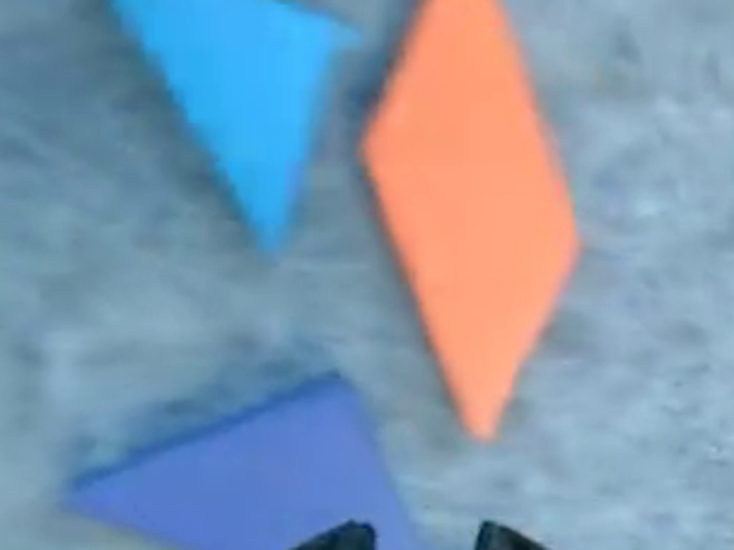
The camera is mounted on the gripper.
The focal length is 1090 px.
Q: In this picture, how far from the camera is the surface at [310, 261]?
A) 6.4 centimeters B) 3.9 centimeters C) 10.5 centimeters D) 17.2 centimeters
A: D)
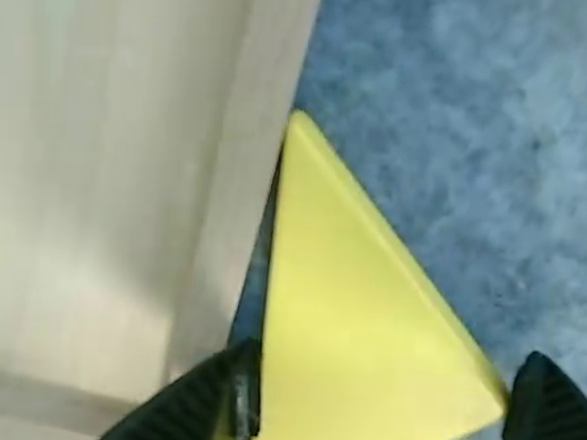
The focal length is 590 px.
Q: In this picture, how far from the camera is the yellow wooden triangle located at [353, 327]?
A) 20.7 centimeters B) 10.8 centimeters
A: B)
